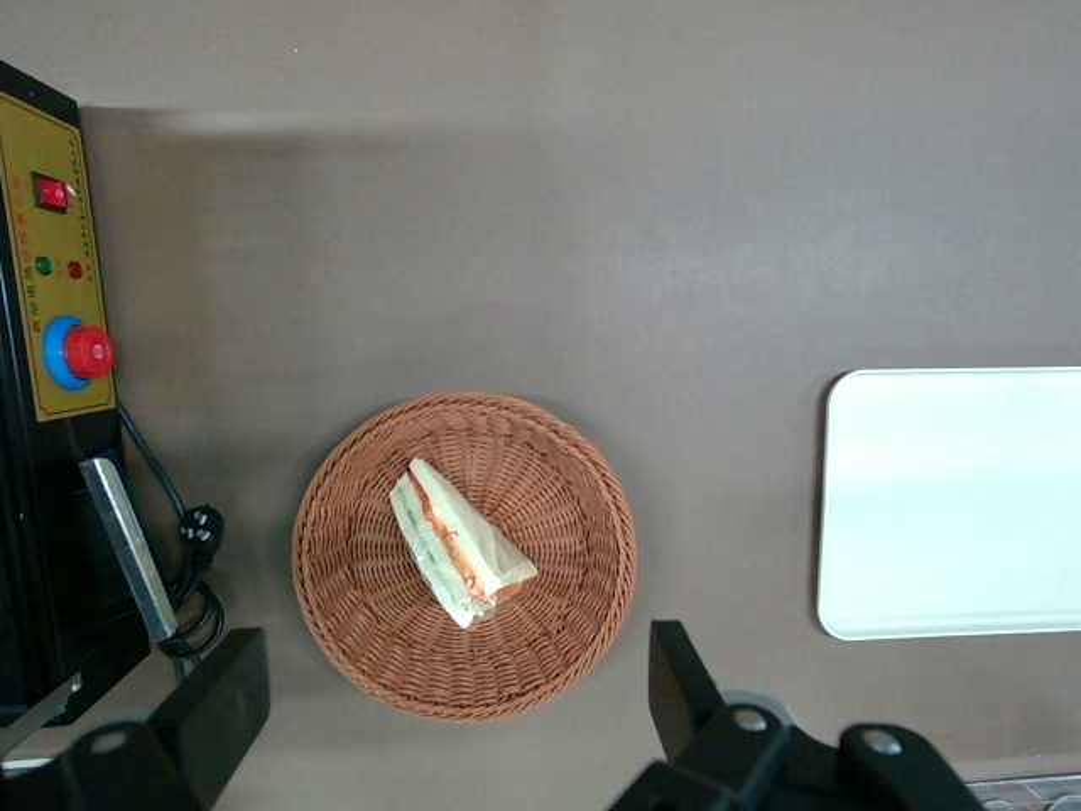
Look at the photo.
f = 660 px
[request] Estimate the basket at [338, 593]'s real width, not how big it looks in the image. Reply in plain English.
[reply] 292 millimeters, roughly.
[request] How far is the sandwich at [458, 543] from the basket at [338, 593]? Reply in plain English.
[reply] Roughly 148 millimeters.
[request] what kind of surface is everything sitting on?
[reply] a plain grey-beige tabletop
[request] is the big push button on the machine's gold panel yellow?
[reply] no, it's red
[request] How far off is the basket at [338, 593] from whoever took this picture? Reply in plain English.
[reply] 583 millimeters or so.
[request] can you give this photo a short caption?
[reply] sandwich in a woven basket beside a white tray
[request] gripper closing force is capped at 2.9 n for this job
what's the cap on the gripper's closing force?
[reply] the closing force is capped at 2.9 n.
